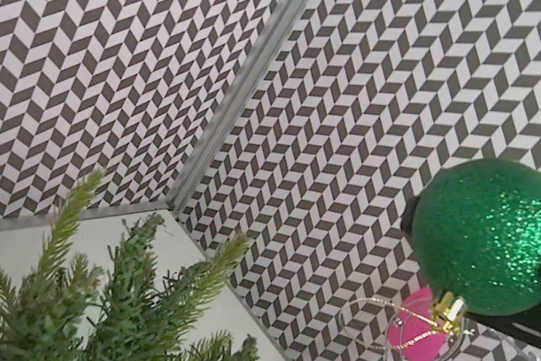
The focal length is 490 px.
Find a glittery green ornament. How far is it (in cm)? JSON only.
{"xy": [489, 212], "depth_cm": 17.6}
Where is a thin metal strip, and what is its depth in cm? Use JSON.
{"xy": [254, 65], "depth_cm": 88.5}
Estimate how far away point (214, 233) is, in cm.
97.6
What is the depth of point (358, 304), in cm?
82.0
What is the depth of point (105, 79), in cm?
68.1
